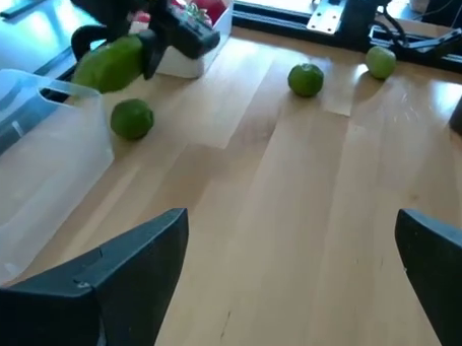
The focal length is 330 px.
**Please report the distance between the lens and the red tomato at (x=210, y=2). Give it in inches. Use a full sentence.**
The red tomato at (x=210, y=2) appears at a camera distance of 21.8 inches.

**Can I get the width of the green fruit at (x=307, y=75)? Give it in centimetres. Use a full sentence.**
The span of the green fruit at (x=307, y=75) from edge to edge is 4.9 centimetres.

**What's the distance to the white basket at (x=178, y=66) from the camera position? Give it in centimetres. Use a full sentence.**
From the viewpoint of this photo, the white basket at (x=178, y=66) is 49.3 centimetres away.

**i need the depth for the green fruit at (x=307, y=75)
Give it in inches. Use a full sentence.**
The estimated depth of the green fruit at (x=307, y=75) from the camera is 18.6 inches.

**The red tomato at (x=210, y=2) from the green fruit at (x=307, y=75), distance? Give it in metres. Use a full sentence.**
The green fruit at (x=307, y=75) lies at a distance from the red tomato at (x=210, y=2) of about 0.227 metres.

